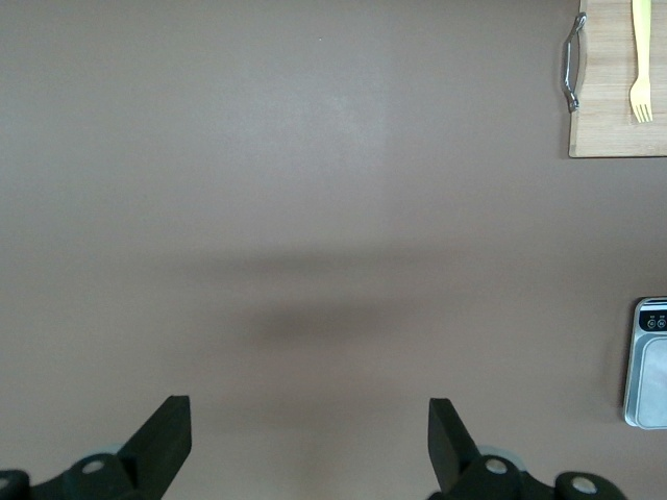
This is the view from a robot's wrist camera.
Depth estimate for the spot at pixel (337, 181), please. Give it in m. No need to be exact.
Depth: 0.53 m.
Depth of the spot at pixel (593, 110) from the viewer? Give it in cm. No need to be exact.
Looks like 52 cm.
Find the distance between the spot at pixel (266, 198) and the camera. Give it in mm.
Approximately 535 mm.
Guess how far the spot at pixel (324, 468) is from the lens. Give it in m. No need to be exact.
Its depth is about 0.62 m.
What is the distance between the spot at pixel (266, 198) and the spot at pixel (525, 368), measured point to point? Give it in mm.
Looks like 453 mm.
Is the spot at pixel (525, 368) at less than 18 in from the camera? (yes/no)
No
